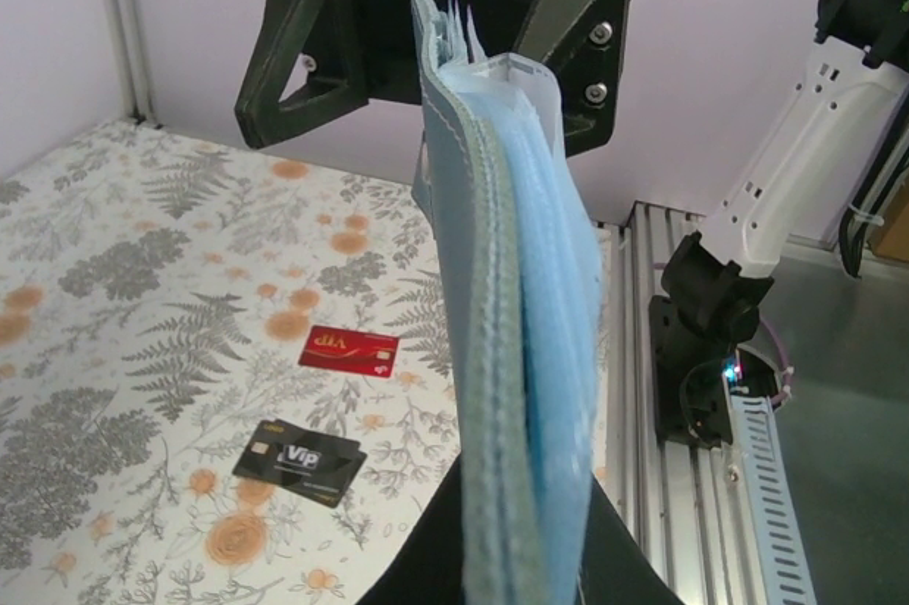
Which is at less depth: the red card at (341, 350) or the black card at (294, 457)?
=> The black card
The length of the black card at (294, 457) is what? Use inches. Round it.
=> 3 inches
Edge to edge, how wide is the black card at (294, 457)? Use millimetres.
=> 52 millimetres
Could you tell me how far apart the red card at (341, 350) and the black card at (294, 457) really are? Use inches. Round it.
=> 5 inches
